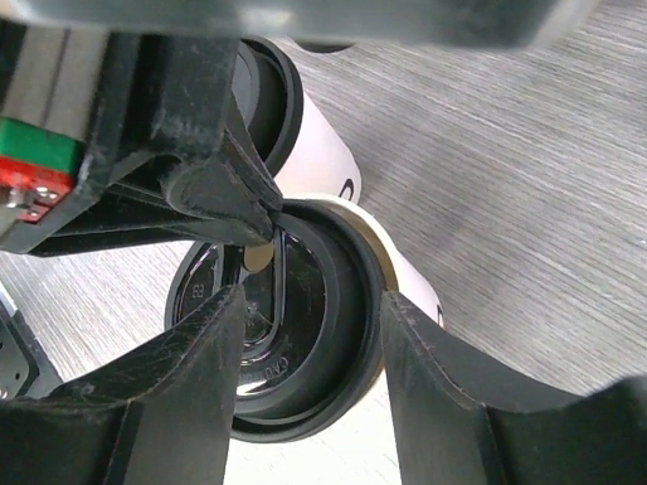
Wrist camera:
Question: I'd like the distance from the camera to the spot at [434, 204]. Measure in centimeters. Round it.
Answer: about 29 centimeters

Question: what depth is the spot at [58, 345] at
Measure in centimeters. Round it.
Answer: about 41 centimeters

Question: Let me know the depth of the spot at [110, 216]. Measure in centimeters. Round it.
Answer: about 12 centimeters

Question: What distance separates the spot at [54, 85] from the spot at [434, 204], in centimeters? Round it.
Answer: about 25 centimeters

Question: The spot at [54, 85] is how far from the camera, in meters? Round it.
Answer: about 0.05 meters

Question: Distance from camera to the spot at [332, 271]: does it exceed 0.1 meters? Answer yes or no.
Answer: yes

